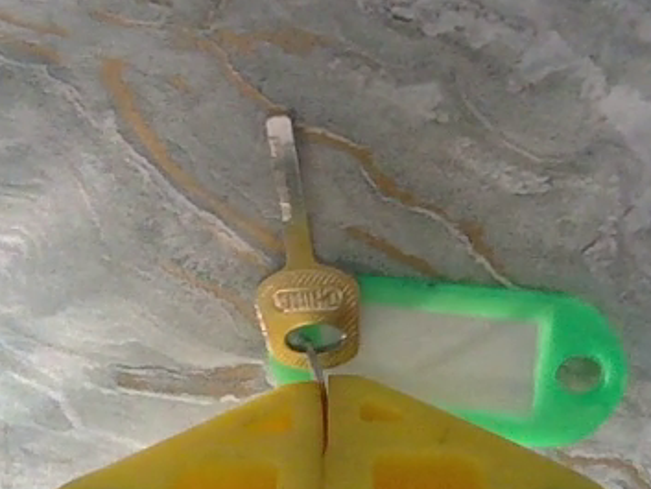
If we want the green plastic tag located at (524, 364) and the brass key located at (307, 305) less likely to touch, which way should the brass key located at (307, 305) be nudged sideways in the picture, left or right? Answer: left
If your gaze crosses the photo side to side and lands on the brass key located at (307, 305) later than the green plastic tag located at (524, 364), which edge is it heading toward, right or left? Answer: left
